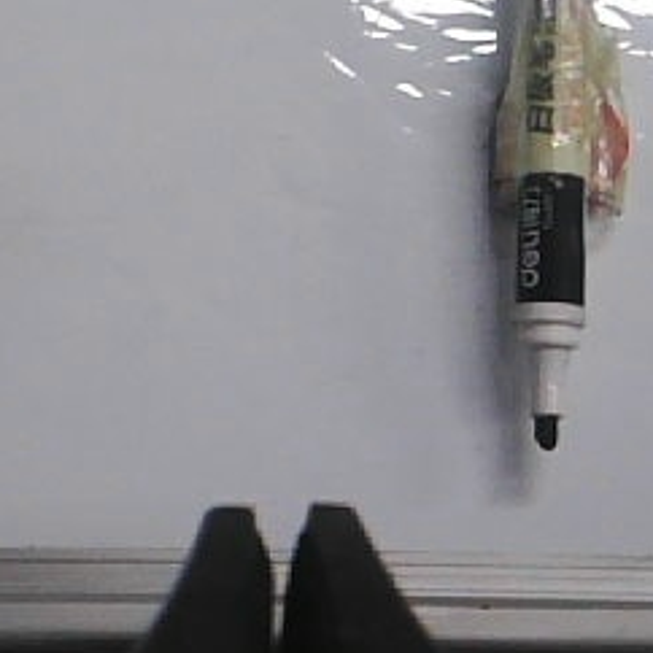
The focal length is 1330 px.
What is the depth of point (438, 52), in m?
0.32
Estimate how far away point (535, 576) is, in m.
0.28
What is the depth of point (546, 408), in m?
0.28
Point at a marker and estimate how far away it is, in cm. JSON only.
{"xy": [557, 136], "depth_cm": 28.5}
